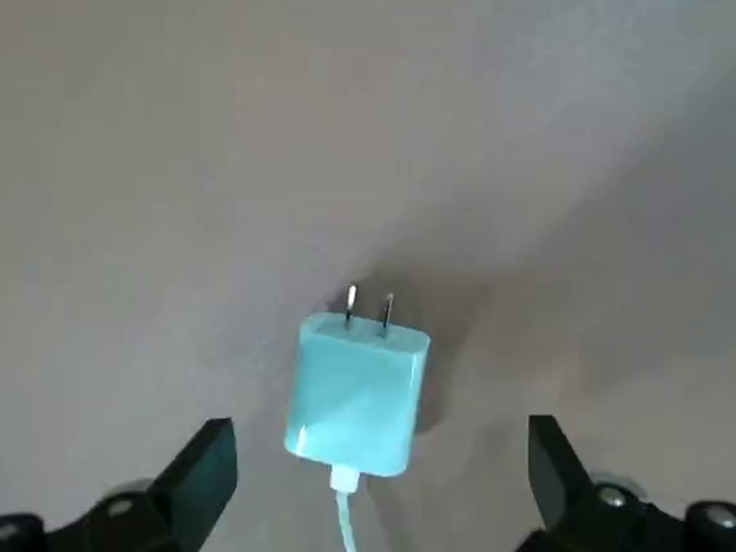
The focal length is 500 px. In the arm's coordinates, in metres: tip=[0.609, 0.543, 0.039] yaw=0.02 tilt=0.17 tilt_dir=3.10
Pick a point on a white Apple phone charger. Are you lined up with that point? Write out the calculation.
White Apple phone charger: at (355, 394)
Where the gripper would land: (387, 417)
Gap right in the image ≈ -0.010 m
Gap up in the image ≈ 0.007 m
Image right, in the arm's axes = (cos(yaw), sin(yaw)) = (cos(0.02), sin(0.02)) = (1.000, 0.020)
Image up, in the arm's axes = (-sin(yaw), cos(yaw)) = (-0.020, 1.000)
Move = gap right × image right + gap up × image up = -0.010 × (1.000, 0.020) + 0.007 × (-0.020, 1.000) = (-0.010, 0.007) m
Target = tip + move = (0.609, 0.543) + (-0.010, 0.007) = (0.599, 0.550) m
Length of the move = √((-0.010)² + 0.007²) = 0.012 m
Lined up (within 0.02 m)? 0.012 < 0.02, so yes
